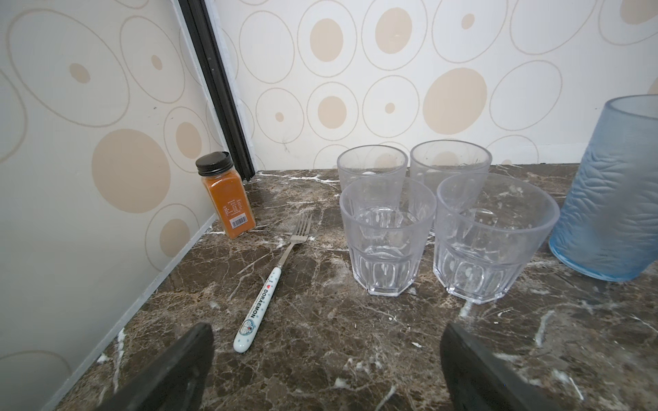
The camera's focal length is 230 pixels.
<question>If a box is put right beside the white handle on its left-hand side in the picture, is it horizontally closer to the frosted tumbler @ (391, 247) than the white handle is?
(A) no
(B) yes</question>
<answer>A</answer>
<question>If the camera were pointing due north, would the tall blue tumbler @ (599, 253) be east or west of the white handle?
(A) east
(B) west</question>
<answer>A</answer>
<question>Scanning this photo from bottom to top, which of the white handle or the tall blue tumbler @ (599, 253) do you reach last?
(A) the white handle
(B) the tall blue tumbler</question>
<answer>B</answer>
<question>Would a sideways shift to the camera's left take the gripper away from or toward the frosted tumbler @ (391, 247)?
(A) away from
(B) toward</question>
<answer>A</answer>
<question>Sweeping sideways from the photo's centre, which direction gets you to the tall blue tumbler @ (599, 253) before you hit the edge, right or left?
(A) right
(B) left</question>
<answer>A</answer>
